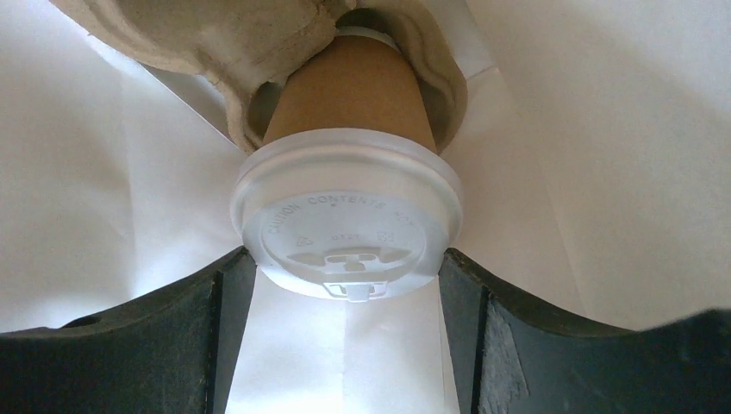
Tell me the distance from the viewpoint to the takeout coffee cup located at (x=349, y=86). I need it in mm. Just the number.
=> 143
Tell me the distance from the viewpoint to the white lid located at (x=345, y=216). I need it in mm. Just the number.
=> 117
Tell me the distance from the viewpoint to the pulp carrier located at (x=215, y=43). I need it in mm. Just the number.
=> 153
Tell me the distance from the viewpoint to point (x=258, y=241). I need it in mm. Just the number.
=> 128
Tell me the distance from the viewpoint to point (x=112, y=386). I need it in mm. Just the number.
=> 62
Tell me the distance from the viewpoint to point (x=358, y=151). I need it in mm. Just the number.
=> 110
